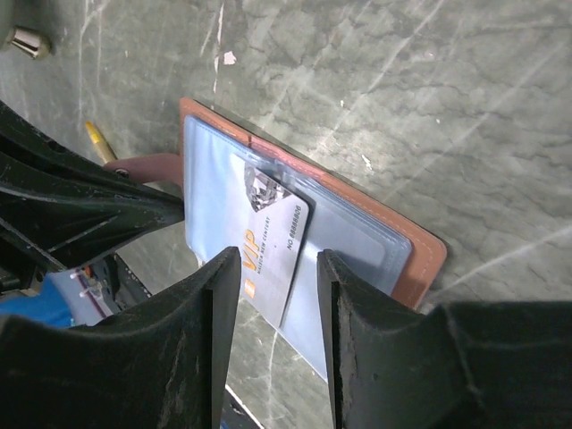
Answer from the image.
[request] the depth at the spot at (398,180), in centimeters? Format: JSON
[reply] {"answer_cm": 13.0}
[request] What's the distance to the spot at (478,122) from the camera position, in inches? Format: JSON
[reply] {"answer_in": 4.2}
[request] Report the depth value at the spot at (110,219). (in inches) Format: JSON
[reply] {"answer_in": 8.2}
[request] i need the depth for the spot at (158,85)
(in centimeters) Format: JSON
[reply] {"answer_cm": 21.7}
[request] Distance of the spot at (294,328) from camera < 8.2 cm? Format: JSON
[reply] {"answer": false}
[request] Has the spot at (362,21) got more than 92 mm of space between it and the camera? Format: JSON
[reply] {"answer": true}
